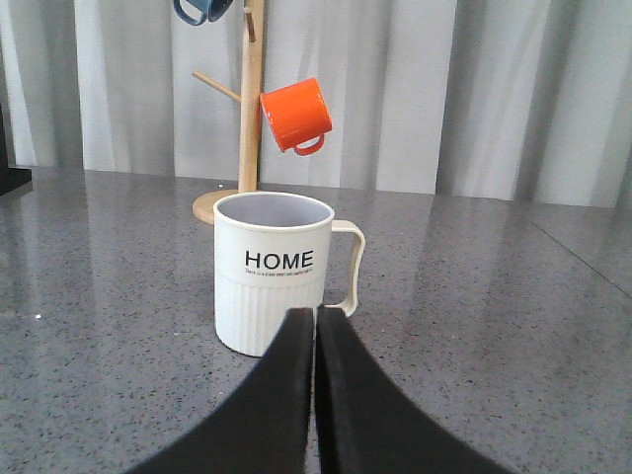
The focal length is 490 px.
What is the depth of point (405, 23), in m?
0.69
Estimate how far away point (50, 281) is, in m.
0.41
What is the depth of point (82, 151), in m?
0.76
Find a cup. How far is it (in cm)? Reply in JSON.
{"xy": [294, 109], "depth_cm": 55.0}
